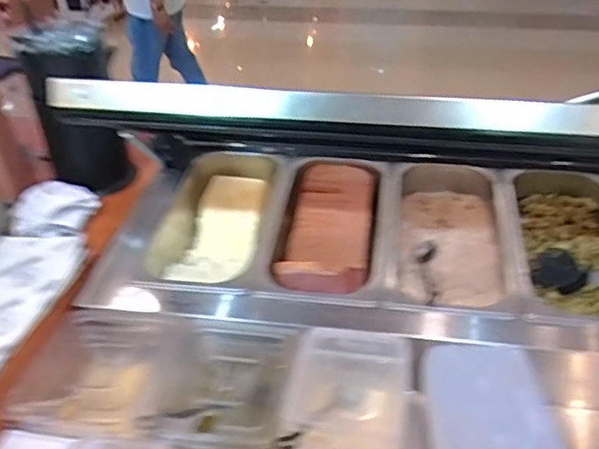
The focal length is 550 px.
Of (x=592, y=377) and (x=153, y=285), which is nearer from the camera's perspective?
(x=592, y=377)

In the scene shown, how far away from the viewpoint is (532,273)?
71.7cm

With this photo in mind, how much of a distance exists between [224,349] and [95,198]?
1.153 ft

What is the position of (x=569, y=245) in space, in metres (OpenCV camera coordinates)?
(0.410, 0.032, 0.824)

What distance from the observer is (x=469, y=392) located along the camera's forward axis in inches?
23.30

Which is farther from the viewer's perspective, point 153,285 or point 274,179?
point 274,179

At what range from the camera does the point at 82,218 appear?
0.826 m

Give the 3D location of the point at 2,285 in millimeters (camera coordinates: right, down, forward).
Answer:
(-374, 77, 718)

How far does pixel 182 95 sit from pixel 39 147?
1.587 feet

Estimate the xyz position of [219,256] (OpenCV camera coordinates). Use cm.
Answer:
(-12.6, 5.0, 88.1)

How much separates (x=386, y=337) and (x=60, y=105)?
45.0 cm

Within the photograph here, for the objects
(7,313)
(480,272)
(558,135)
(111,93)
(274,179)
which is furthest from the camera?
(274,179)

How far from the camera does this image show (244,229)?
88.9 centimetres

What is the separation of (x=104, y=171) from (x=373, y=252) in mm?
463

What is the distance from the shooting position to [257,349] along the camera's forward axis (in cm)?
67.5

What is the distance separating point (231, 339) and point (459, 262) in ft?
1.126

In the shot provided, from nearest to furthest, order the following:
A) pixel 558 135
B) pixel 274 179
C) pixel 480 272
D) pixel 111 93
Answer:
1. pixel 558 135
2. pixel 111 93
3. pixel 480 272
4. pixel 274 179

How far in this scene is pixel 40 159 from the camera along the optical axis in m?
0.989

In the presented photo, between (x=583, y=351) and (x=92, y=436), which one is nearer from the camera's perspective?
(x=92, y=436)

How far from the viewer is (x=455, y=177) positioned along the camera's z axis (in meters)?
0.891

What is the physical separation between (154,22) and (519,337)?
248.4 centimetres

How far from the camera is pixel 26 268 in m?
0.744

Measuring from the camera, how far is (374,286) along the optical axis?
0.702m
